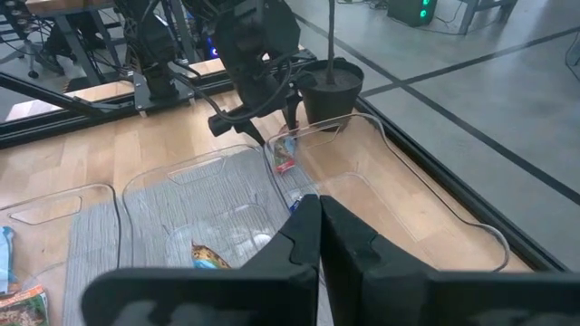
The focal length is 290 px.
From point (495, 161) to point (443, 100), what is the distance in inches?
25.38

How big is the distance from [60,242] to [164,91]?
13.83 inches

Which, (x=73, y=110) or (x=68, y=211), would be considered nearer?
(x=68, y=211)

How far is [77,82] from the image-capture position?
210.7cm

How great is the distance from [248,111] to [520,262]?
0.41 meters

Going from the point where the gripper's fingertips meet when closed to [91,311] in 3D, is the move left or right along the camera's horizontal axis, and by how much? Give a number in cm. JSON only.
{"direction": "left", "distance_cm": 3.4}

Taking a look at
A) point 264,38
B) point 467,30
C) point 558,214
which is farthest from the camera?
point 467,30

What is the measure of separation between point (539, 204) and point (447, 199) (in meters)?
1.39

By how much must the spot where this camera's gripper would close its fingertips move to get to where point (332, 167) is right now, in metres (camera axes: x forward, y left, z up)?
(0.388, -0.061, 0.006)

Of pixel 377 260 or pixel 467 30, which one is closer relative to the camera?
pixel 377 260

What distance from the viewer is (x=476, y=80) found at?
227.0 cm

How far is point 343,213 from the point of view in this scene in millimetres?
87

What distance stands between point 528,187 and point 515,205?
160mm

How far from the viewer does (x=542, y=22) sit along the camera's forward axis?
2980 millimetres

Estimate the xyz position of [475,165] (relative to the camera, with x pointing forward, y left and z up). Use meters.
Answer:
(1.616, -1.028, -0.025)

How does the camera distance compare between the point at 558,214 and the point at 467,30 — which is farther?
the point at 467,30

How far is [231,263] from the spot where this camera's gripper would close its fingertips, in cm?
30.5

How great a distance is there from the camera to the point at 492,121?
1887mm

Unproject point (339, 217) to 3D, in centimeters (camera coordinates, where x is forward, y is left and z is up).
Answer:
(8.4, -1.4, -1.6)

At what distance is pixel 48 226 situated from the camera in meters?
0.44

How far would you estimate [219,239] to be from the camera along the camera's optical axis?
1.332 feet

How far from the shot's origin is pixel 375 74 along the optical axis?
242.1 centimetres

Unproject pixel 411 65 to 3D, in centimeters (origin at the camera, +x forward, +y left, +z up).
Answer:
(250.5, -104.7, 81.5)

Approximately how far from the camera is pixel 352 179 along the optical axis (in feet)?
1.56

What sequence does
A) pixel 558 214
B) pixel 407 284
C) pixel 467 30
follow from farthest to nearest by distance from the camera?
pixel 467 30
pixel 558 214
pixel 407 284

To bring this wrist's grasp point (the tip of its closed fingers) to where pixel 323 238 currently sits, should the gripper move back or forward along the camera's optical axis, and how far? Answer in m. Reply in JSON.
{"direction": "back", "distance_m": 0.021}

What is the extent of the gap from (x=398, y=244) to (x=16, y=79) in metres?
0.70
